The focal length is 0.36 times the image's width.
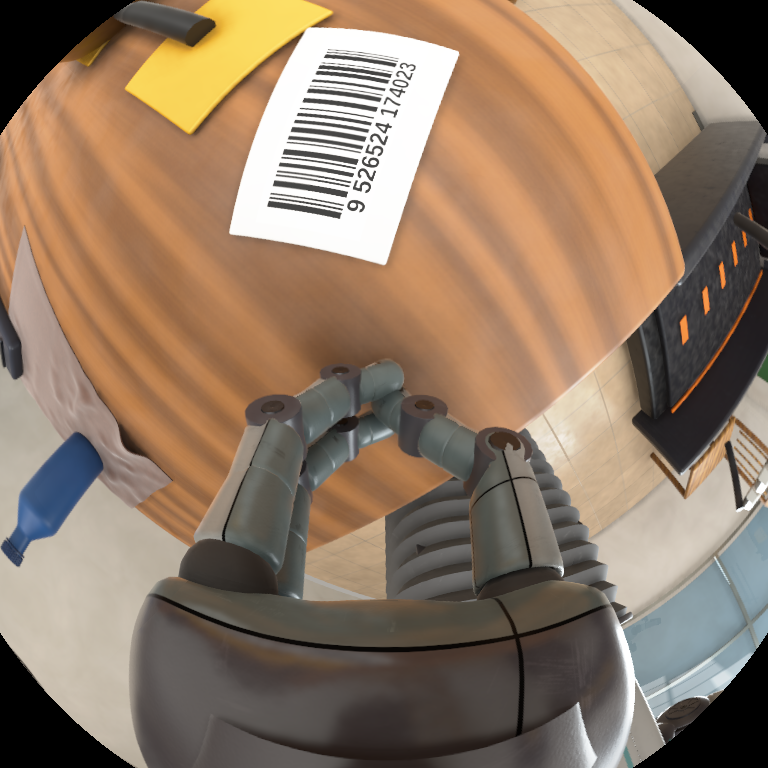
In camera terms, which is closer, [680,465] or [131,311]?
[131,311]

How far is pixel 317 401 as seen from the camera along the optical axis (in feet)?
0.28

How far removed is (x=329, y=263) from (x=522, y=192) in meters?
0.10

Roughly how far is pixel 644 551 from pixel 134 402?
2.86 meters

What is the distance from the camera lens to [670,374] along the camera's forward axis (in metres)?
0.70

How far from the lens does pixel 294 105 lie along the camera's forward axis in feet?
0.25

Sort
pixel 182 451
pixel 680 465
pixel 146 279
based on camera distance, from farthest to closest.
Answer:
pixel 680 465 → pixel 182 451 → pixel 146 279

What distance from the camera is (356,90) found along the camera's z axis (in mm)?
74

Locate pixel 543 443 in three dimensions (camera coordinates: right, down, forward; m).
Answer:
(0.740, 0.276, 1.114)

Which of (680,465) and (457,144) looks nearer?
(457,144)

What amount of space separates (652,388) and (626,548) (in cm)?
170.2

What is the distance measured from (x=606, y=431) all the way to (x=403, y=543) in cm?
138.1

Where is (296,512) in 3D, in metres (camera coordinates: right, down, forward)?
(-0.026, 0.038, 0.072)

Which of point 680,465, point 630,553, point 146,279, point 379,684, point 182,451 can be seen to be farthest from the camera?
point 630,553

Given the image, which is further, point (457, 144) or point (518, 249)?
point (518, 249)

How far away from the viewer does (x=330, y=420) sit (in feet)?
0.29

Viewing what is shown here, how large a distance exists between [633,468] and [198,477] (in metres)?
2.22

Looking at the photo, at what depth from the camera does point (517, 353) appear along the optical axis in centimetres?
14.0

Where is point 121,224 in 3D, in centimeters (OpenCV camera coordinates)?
(-16.4, -10.0, 9.4)

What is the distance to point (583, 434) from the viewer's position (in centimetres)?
110.1

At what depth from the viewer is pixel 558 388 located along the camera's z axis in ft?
0.49

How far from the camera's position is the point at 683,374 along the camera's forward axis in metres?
0.70

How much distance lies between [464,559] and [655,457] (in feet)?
6.60
